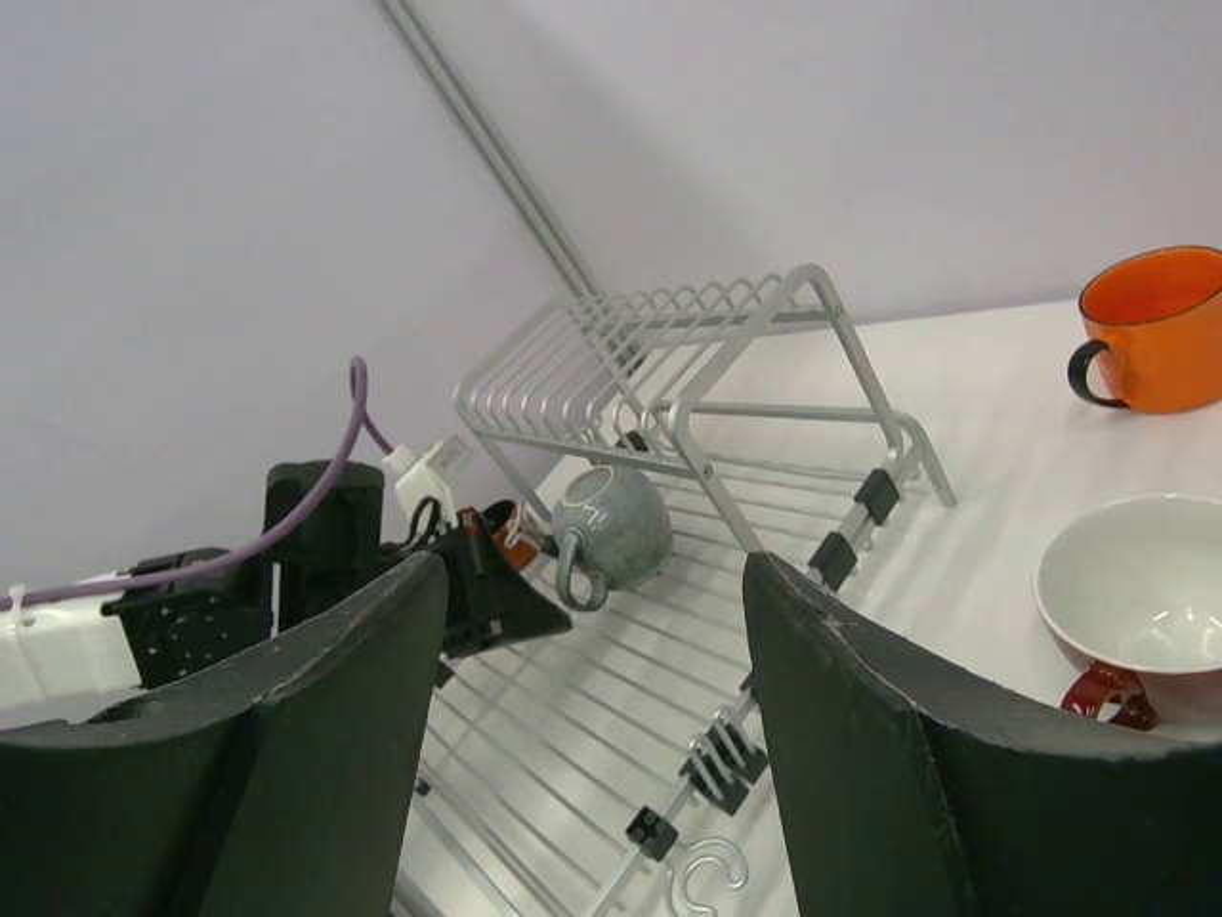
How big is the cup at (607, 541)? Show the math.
Real size ≈ 10.1 cm
Edges: (572, 481), (633, 585)
Size in pixels = √((633 - 572)² + (585 - 481)²) = 121 px
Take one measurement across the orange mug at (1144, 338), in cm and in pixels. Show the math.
Real size ≈ 11.4 cm
Edges: (1144, 255), (1144, 411)
Size in pixels = 411 - 255 = 156 px
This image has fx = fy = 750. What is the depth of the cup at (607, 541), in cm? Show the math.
Distance from the camera = focal length × real size / size in pixels = 750 × 10.1 / 121 = 62.6 cm
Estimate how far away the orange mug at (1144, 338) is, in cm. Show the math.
Distance from the camera = focal length × real size / size in pixels = 750 × 11.4 / 156 = 54.8 cm
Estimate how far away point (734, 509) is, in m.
0.438
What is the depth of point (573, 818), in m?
0.544
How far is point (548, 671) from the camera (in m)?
0.678
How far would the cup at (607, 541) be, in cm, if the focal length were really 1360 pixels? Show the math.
Distance from the camera = focal length × real size / size in pixels = 1360 × 10.1 / 121 = 113.5 cm
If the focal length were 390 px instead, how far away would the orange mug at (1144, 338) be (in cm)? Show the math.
Distance from the camera = focal length × real size / size in pixels = 390 × 11.4 / 156 = 28.5 cm
